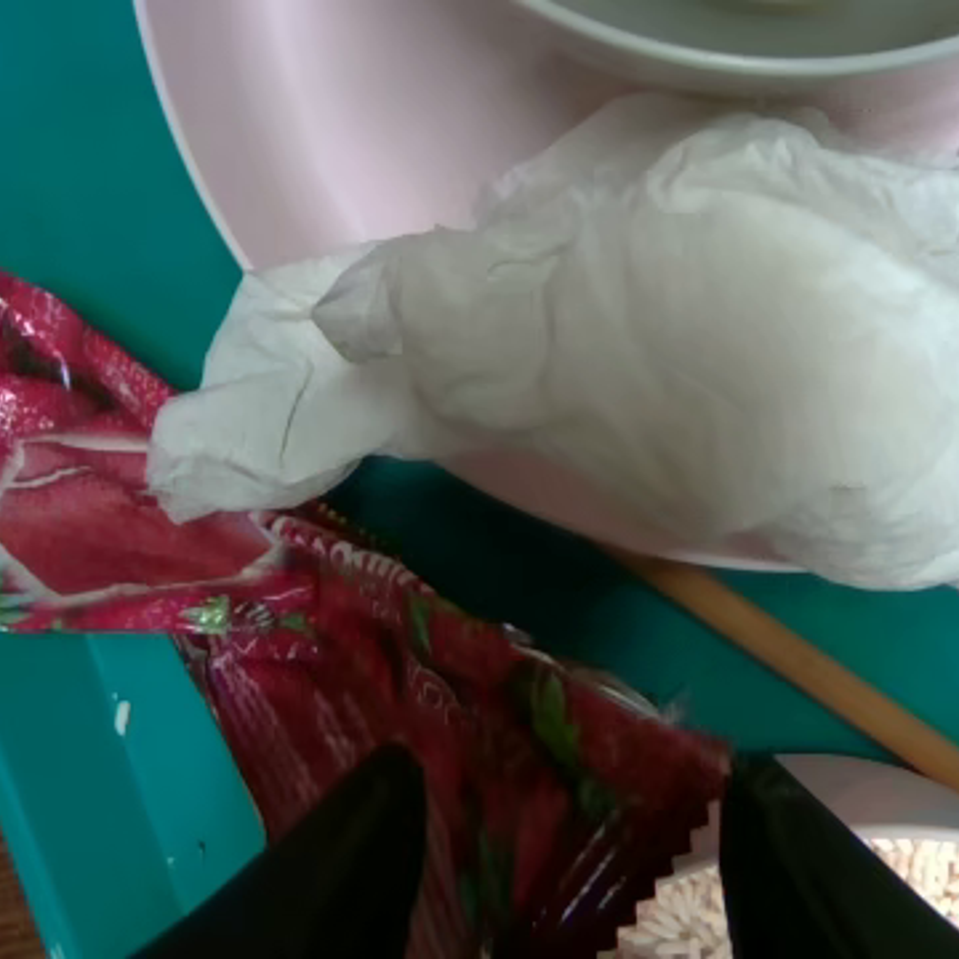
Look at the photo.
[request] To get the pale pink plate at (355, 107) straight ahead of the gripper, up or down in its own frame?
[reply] up
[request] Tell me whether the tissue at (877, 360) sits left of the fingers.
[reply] no
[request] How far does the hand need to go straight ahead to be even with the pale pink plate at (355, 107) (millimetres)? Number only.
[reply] 73
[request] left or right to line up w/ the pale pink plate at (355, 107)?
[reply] left
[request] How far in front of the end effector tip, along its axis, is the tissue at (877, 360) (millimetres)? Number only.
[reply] 16
